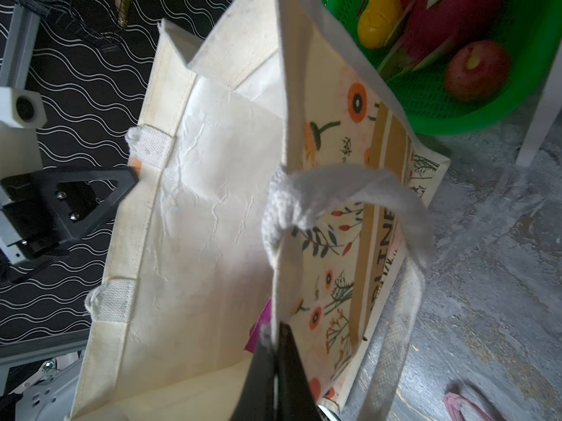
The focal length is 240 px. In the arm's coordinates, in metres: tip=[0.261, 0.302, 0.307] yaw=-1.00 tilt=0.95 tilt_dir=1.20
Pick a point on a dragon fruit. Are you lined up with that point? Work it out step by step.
Dragon fruit: pixel (445, 24)
Where the gripper would land if lowered vertically: (411, 289)
Gap right in the image ≈ 0.086 m
Gap up in the image ≈ 0.276 m
Image right, in the arm's axes = (cos(yaw), sin(yaw)) = (cos(-1.00), sin(-1.00)) = (0.540, -0.841)
Image up, in the arm's axes = (-sin(yaw), cos(yaw)) = (0.841, 0.540)
Move = gap right * image right + gap up * image up = 0.086 * (0.540, -0.841) + 0.276 * (0.841, 0.540) = (0.279, 0.077) m
Goal = tip + move = (0.261, 0.302) + (0.279, 0.077) = (0.540, 0.379) m
Distance to move = sqrt(0.279^2 + 0.077^2) = 0.289 m
Lined up (within 0.02 m)? 0.289 >= 0.02, so no
